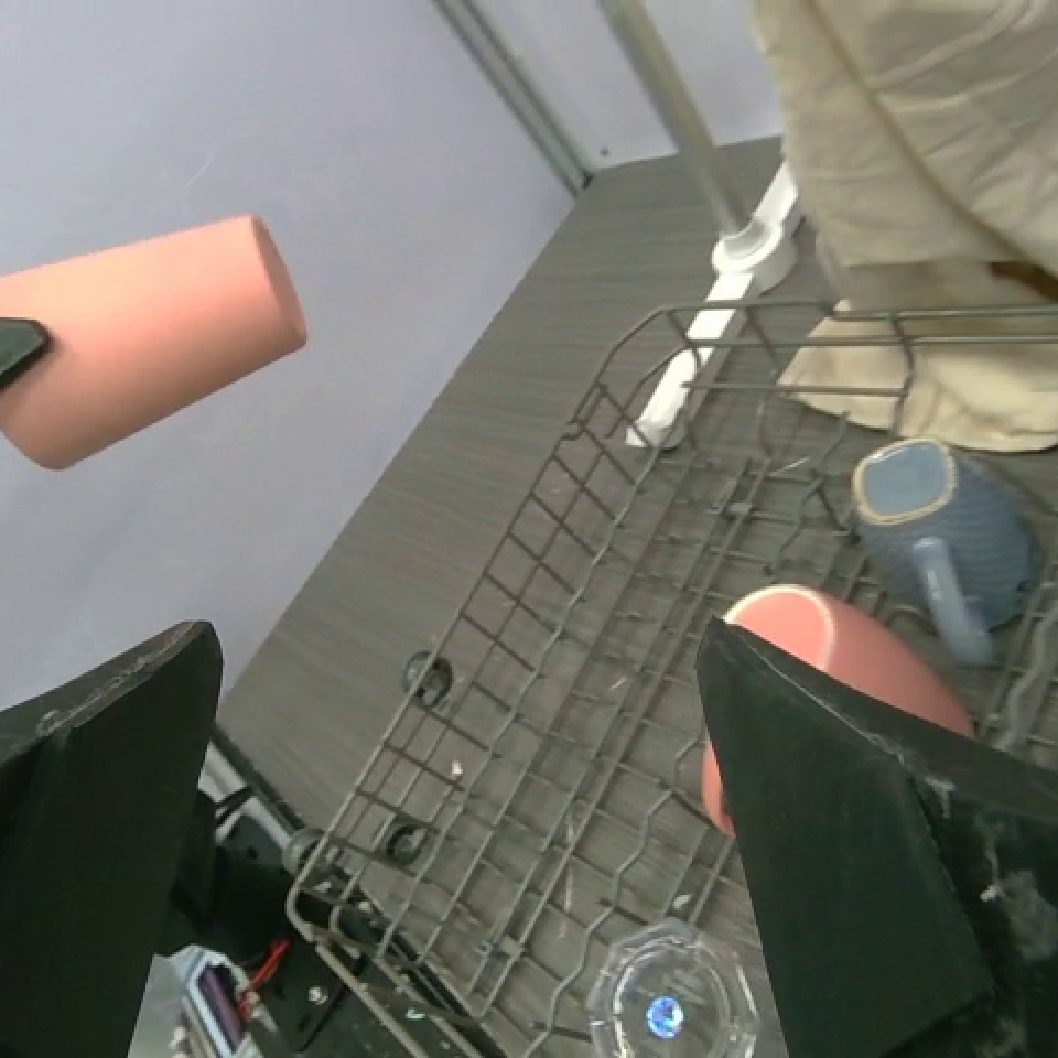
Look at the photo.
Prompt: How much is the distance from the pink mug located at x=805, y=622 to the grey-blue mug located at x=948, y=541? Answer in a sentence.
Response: The straight-line distance between the pink mug located at x=805, y=622 and the grey-blue mug located at x=948, y=541 is 3 inches.

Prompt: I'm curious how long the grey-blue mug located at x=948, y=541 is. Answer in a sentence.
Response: The longest side of the grey-blue mug located at x=948, y=541 is approximately 4 inches.

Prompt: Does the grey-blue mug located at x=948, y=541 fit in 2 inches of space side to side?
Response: no

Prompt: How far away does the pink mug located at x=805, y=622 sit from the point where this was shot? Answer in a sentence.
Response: The camera sees the pink mug located at x=805, y=622 at a depth of 13 inches.

